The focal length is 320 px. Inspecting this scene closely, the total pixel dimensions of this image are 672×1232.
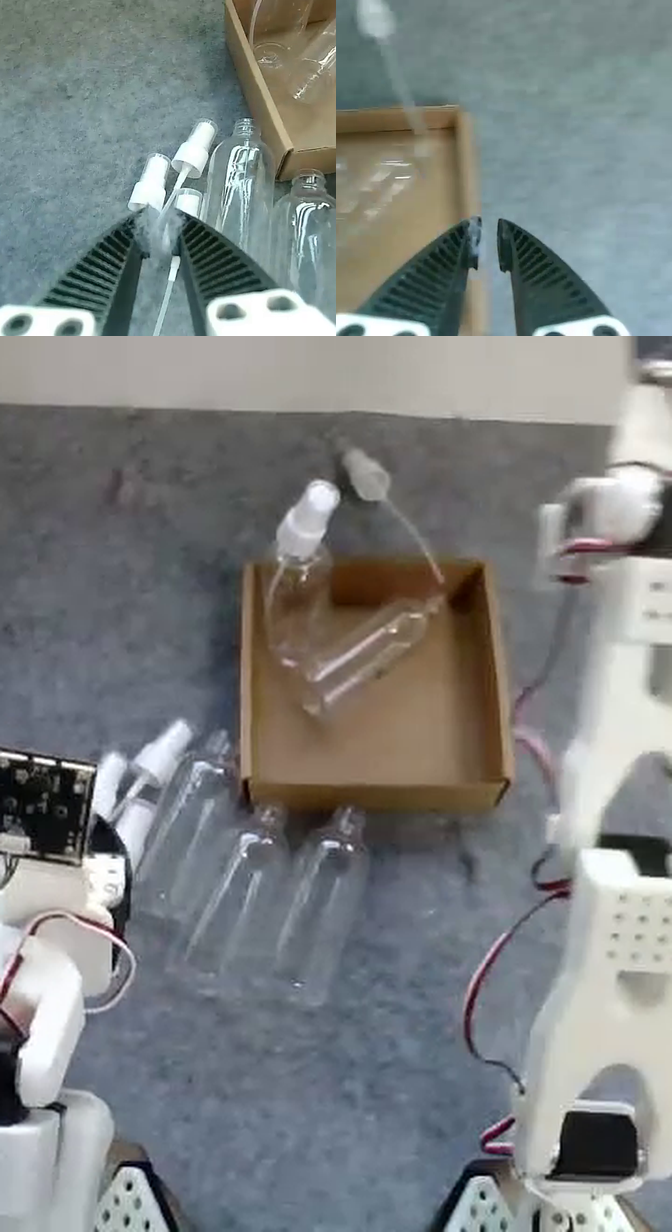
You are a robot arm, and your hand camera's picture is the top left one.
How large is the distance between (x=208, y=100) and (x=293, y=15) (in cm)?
11.1

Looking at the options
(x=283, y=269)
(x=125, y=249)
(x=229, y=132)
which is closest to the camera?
(x=125, y=249)

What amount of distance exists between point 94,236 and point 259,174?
4.64 inches

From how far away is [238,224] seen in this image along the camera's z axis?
0.184 meters

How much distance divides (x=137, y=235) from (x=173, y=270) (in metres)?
0.088

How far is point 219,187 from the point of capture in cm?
19.3

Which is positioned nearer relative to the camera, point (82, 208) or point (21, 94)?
point (82, 208)

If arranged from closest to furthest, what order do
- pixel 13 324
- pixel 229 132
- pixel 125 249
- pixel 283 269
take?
pixel 13 324 → pixel 125 249 → pixel 283 269 → pixel 229 132

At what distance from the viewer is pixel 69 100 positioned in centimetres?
28.2

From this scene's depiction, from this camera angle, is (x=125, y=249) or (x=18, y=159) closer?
(x=125, y=249)

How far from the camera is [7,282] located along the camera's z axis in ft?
0.692

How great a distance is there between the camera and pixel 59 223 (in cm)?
22.7

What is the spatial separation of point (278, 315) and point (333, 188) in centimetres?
16.7

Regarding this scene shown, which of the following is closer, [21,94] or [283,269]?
[283,269]

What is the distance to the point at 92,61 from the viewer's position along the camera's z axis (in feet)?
0.991

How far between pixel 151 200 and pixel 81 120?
109 mm

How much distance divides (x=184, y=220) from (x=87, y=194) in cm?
13.2

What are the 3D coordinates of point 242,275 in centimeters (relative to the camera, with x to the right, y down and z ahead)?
(2.1, 3.1, 9.1)

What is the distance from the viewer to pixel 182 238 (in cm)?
11.4

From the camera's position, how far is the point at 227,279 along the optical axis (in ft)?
0.298

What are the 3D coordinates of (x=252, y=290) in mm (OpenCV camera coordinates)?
(22, 33, 85)

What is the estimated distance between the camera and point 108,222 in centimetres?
22.3

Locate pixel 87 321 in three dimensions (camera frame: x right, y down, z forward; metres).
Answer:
(-0.019, 0.036, 0.074)
